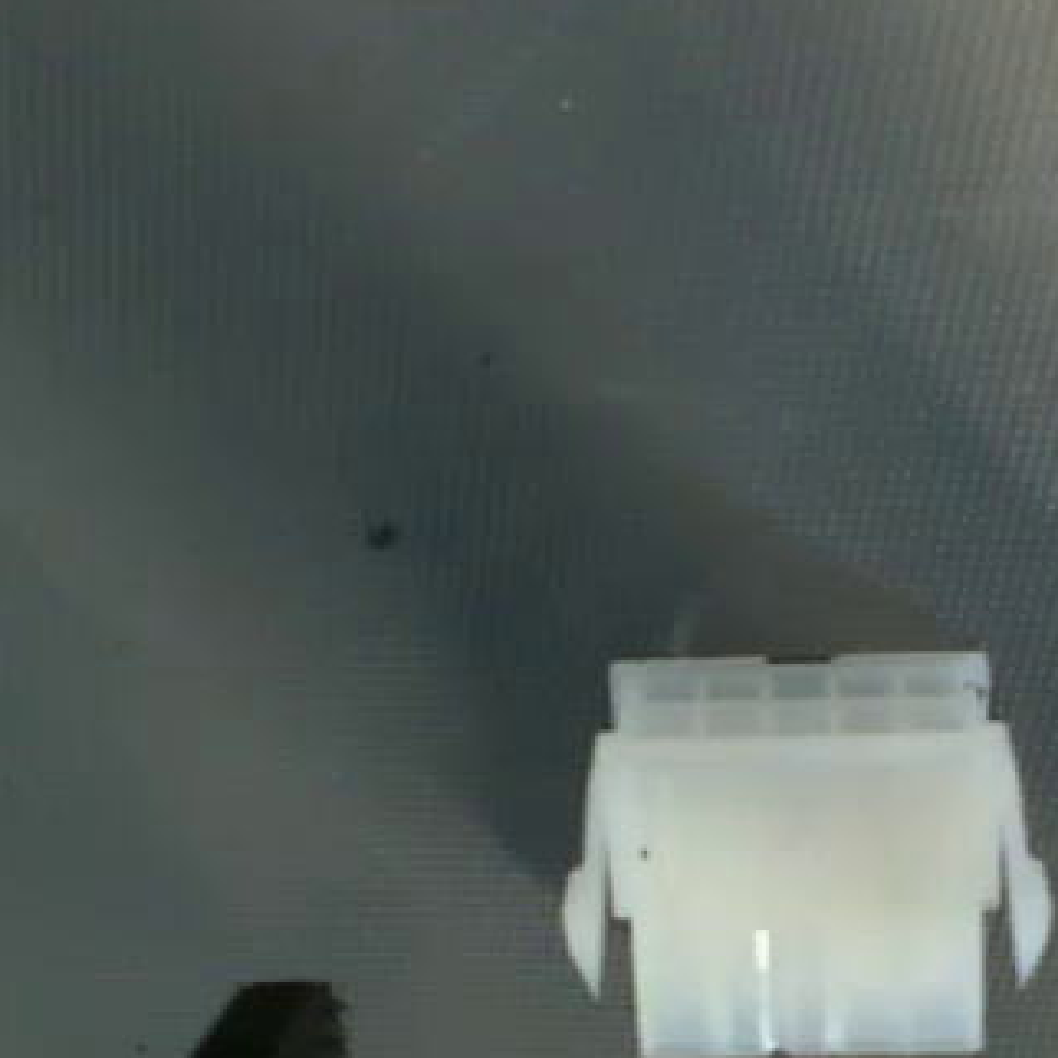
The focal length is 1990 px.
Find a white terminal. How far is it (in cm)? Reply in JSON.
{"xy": [803, 862], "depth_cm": 11.6}
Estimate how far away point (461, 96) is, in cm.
10.7
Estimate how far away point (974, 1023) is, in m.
0.122
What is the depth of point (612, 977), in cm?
13.3
